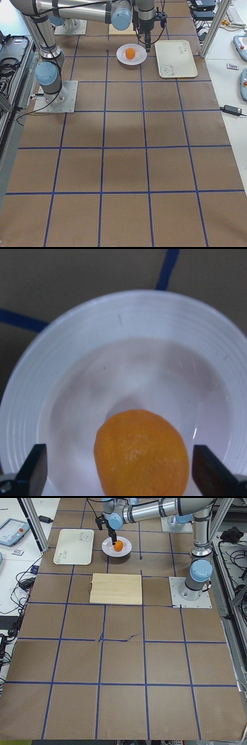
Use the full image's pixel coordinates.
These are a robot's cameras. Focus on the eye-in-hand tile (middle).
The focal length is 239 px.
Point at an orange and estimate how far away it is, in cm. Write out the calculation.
Location: (142, 454)
Endpoints: (93, 452), (187, 452)
Apparent size = 187 - 93 = 94 px
Physical size ≈ 6.9 cm
Depth = focal length × physical size / apparent size = 239 × 6.9 / 94 = 17.5 cm
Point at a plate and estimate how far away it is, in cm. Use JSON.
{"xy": [32, 403], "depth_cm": 18.6}
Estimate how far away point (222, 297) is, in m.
0.208
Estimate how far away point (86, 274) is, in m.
0.195
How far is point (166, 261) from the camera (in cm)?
19.7
